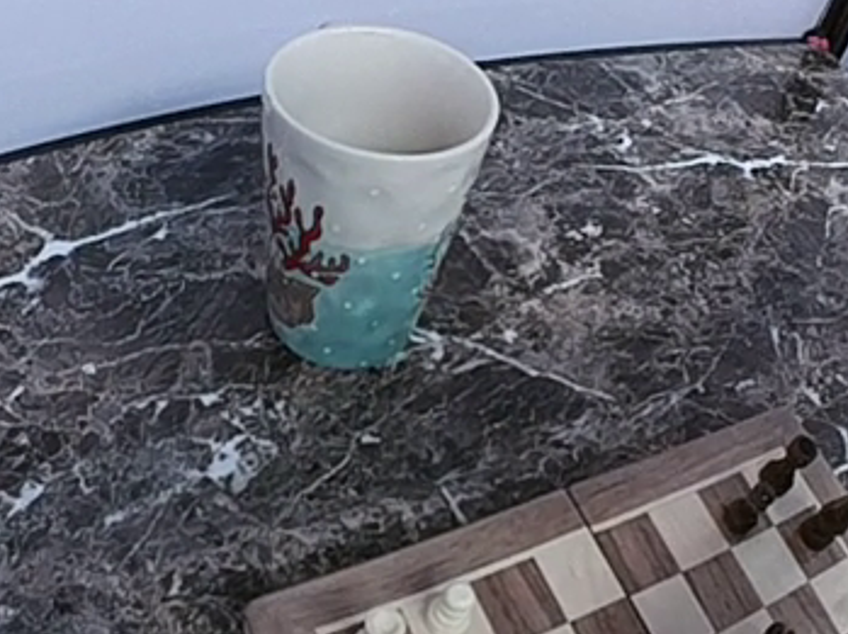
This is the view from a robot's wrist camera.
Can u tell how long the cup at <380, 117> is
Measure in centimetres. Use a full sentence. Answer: Along its longest axis, the cup at <380, 117> measures 15.6 centimetres.
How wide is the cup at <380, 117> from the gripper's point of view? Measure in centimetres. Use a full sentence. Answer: The true width of the cup at <380, 117> is 7.8 centimetres.
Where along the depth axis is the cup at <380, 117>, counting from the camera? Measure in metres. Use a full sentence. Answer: The cup at <380, 117> is at a depth of 0.358 metres.
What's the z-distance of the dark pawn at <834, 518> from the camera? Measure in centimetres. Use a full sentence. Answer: The camera sees the dark pawn at <834, 518> at a depth of 32.8 centimetres.
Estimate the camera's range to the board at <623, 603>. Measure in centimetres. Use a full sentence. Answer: The camera is separated from the board at <623, 603> by 31.8 centimetres.
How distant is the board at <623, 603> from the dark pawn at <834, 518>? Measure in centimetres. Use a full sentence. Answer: The real-world distance between the dark pawn at <834, 518> and the board at <623, 603> is approximately 10.8 centimetres.
